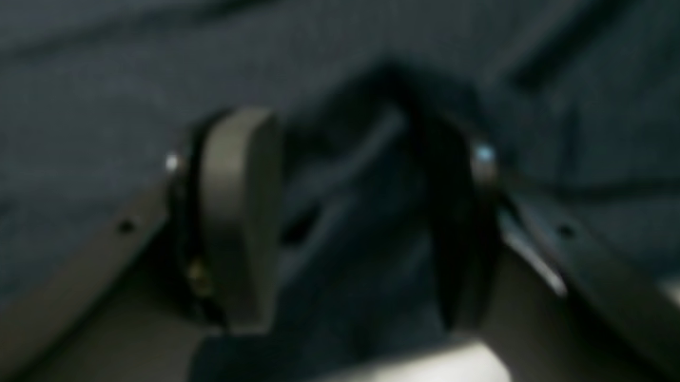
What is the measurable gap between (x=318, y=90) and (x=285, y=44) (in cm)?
7.8

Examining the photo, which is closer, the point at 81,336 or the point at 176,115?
the point at 81,336

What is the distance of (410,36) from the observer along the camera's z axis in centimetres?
21.1

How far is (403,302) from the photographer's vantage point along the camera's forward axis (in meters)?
0.166

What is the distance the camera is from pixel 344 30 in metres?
0.219

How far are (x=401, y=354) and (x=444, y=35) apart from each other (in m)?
0.124

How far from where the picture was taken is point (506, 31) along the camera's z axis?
0.202 metres

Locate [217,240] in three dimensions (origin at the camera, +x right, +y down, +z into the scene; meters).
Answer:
(-0.020, 0.008, 0.085)

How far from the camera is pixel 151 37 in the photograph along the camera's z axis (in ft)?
0.786

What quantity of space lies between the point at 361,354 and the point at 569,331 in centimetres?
10.9

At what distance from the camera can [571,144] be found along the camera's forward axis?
174mm

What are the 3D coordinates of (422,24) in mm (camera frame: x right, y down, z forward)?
(34, -68, 212)

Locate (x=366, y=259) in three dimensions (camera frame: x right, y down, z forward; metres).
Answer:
(0.009, 0.022, 0.166)

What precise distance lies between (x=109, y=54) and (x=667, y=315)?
244 mm

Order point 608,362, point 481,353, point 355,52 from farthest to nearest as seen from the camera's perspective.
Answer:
1. point 355,52
2. point 481,353
3. point 608,362

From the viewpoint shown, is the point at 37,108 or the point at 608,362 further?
the point at 37,108

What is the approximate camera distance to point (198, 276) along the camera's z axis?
0.288 feet

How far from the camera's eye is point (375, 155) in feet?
0.517

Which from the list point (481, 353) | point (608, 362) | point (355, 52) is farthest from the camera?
point (355, 52)

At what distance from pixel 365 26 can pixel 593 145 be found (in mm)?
102

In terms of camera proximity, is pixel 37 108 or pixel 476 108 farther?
pixel 37 108

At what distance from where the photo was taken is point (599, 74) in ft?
0.611

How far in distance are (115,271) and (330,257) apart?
0.089 metres
